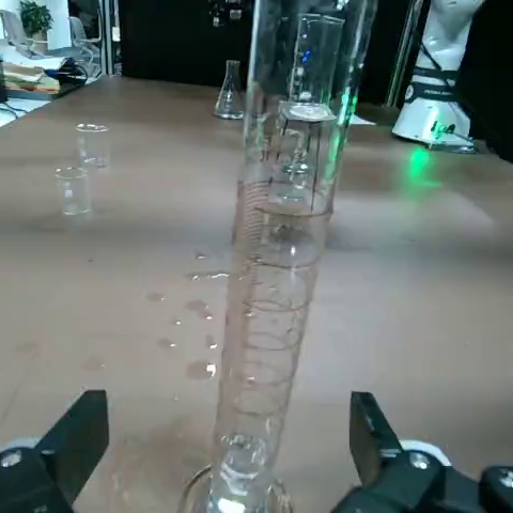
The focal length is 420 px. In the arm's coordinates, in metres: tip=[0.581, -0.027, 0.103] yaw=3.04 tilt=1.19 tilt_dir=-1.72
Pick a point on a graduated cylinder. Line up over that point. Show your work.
Graduated cylinder: pixel (273, 290)
Spot straight below the gripper: (223, 483)
Error right in the picture ≈ 0.011 m
Error up in the picture ≈ 0.006 m
Picture right, in the arm's axes = (cos(yaw), sin(yaw)) = (cos(3.04), sin(3.04)) = (-0.995, 0.101)
Picture up, in the arm's axes = (-sin(yaw), cos(yaw)) = (-0.101, -0.995)
Move = error right · picture right + error up · picture up = 0.011 · (-0.995, 0.101) + 0.006 · (-0.101, -0.995) = (-0.012, -0.005) m
Goal = tip + move = (0.581, -0.027) + (-0.012, -0.005) = (0.569, -0.032) m
Distance to move = √((-0.012)² + (-0.005)²) = 0.013 m
Lined up to begin with (within 0.02 m)? 0.013 < 0.02, so yes
